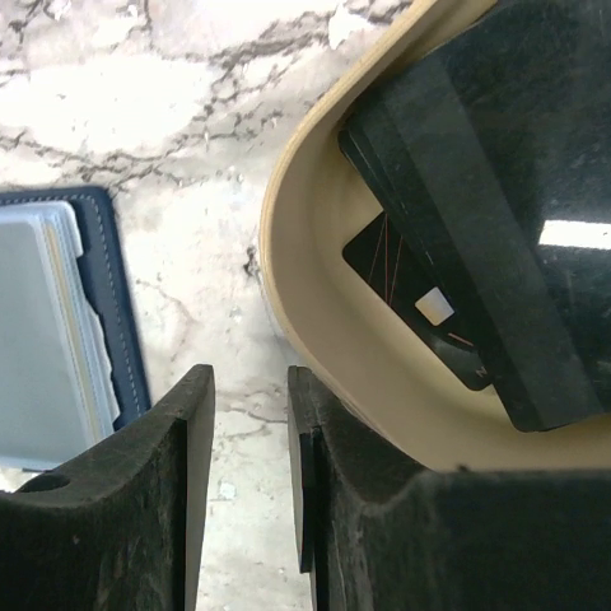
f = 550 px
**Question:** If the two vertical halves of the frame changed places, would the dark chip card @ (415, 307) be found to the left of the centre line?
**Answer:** Yes

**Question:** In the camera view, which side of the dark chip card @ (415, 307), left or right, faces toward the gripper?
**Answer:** Left

